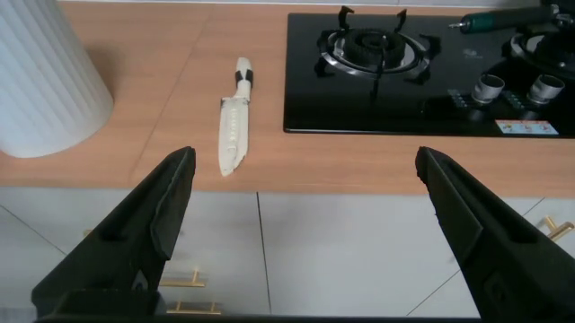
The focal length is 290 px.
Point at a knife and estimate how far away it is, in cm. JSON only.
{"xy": [232, 149], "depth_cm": 37.7}
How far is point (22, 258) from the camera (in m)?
0.591
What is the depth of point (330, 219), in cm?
40.0
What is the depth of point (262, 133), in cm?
41.5
